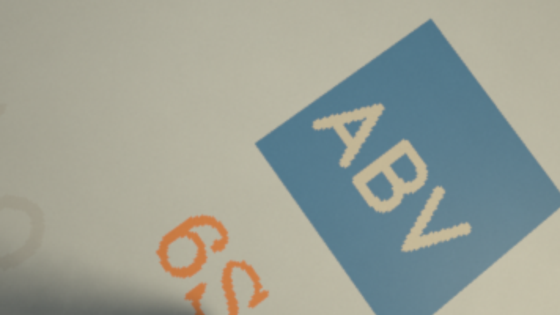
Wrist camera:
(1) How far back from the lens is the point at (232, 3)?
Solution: About 12.3 cm from the camera.
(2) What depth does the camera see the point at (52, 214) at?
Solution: 11.4 cm from the camera.
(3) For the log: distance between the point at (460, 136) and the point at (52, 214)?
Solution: About 11.8 cm, straight-line.
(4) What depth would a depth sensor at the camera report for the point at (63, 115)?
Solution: It's about 11.5 cm away.
